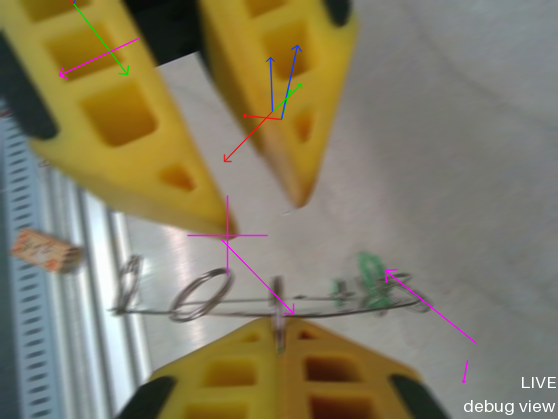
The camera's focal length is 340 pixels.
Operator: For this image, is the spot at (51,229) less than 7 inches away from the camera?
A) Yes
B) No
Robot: B)
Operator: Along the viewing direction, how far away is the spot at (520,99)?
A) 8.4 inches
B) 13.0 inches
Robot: B)
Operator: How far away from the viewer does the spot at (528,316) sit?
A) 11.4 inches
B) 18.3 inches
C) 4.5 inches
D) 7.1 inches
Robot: A)
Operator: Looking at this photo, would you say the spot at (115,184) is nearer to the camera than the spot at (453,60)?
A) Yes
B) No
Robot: A)
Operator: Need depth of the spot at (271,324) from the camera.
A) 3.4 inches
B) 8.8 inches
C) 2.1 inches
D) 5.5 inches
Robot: A)
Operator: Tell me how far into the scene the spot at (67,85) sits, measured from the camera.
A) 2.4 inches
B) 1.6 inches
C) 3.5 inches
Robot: A)
